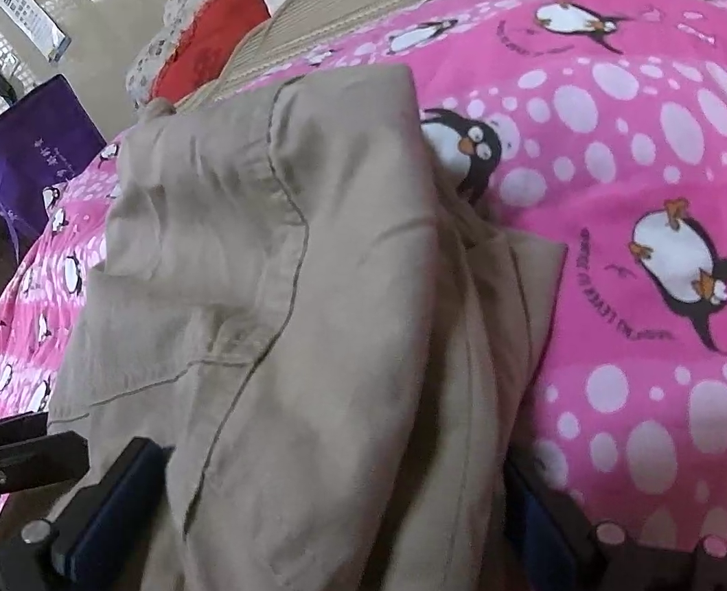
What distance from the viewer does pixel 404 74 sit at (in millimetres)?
111

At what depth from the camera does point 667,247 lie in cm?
12.1

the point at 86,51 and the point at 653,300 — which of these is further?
the point at 86,51

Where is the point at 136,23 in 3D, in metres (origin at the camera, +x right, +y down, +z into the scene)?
(-0.753, -0.982, 1.091)

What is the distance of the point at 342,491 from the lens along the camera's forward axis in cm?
7.8

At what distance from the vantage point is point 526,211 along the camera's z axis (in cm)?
15.7

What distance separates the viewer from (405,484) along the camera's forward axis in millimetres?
87

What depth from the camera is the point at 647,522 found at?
8.2 cm

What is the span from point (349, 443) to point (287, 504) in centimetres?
1.9

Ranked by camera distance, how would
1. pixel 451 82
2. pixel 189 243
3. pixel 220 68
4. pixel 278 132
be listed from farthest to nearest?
pixel 220 68 → pixel 451 82 → pixel 189 243 → pixel 278 132

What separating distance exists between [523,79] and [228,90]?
0.538m

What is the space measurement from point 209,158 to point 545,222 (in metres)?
0.125

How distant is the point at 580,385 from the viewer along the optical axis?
0.377 feet

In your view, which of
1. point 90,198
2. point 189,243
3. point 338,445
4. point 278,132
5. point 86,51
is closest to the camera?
point 338,445

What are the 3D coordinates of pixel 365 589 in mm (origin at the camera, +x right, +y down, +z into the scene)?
(2, 65, 77)

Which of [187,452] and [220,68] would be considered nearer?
[187,452]

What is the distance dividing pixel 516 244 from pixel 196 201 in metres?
0.114

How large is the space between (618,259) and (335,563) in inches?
5.19

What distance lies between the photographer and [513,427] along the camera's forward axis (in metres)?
0.118

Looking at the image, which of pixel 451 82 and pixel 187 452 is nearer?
pixel 187 452

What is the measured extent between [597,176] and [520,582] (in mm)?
139

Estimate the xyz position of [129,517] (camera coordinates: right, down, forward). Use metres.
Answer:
(-0.055, 0.053, 0.078)

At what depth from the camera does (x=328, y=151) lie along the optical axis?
109mm
